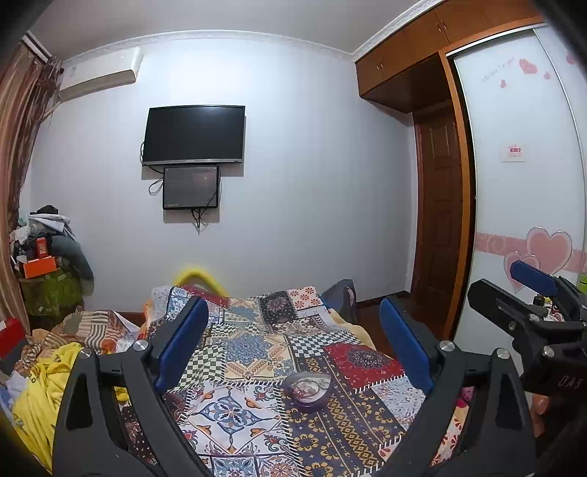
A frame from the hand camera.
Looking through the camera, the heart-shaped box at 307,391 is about 372mm away.
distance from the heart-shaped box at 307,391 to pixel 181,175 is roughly 1428mm
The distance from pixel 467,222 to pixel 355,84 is 1627mm.
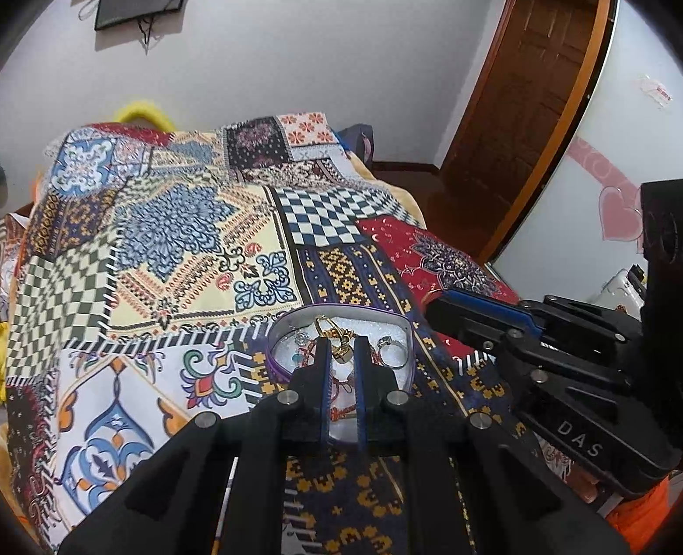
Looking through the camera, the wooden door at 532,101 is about 1092mm away.
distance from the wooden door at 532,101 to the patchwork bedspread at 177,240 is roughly 1934mm
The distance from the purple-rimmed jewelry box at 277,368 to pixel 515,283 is 1247mm.
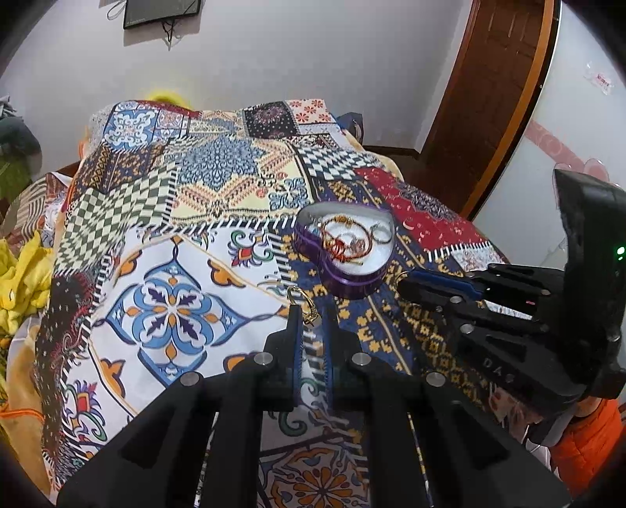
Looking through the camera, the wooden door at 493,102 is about 1119mm away.
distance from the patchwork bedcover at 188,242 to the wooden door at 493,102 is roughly 2008mm
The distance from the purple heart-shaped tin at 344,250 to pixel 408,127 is 2082mm.
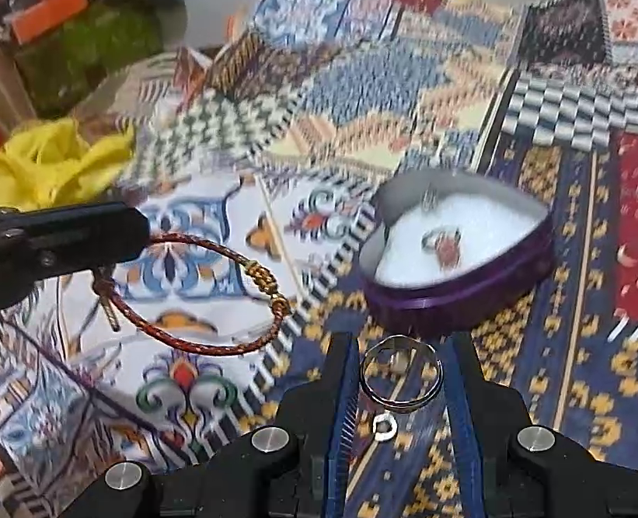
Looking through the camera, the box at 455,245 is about 234mm away.
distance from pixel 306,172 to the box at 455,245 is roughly 143mm
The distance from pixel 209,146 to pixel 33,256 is 274mm.
